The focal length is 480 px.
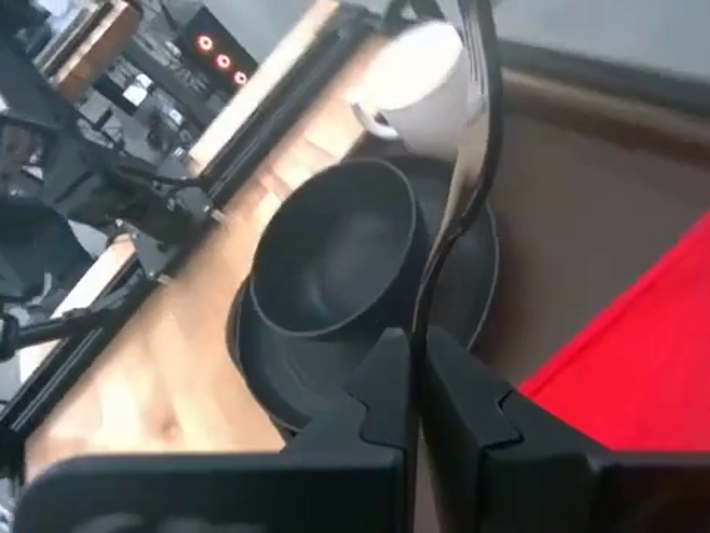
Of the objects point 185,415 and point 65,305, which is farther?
point 65,305

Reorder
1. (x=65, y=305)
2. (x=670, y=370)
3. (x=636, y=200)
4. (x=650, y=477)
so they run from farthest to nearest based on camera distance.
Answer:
(x=65, y=305), (x=636, y=200), (x=670, y=370), (x=650, y=477)

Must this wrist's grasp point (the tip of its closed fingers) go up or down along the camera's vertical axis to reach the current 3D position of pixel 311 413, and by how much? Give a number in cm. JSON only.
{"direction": "down", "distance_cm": 9.6}

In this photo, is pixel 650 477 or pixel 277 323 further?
pixel 277 323

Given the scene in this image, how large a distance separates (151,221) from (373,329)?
0.372 m

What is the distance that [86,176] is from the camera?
0.525 meters

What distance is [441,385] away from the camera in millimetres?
75

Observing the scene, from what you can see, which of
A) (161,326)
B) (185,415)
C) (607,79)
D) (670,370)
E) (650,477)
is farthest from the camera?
(161,326)

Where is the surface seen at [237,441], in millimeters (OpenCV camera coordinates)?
(-107, 160, 445)

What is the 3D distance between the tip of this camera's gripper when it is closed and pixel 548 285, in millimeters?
253

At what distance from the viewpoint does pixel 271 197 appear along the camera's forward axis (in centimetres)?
57.9

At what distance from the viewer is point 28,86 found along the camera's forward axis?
52.1cm

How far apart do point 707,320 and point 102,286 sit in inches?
28.45

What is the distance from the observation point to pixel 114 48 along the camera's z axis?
4.502 ft

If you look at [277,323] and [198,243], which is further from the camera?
[198,243]

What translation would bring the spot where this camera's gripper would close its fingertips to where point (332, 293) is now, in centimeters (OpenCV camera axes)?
(-3.4, 0.4, 29.7)

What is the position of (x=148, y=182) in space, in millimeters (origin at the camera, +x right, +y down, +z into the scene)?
(-242, -98, 576)

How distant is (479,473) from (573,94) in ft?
1.280

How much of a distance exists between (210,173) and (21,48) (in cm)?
23.6

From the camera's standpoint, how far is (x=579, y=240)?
0.331 m

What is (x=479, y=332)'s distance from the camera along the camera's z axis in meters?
0.329

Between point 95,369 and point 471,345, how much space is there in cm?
53.5

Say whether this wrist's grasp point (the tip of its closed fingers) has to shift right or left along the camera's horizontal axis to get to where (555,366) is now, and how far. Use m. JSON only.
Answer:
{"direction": "right", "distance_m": 0.112}

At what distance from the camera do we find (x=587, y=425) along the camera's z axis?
275mm

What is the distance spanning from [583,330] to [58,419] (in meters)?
0.654

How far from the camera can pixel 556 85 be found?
387mm

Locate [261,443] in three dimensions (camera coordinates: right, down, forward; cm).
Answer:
(-8.2, 15.6, 42.7)
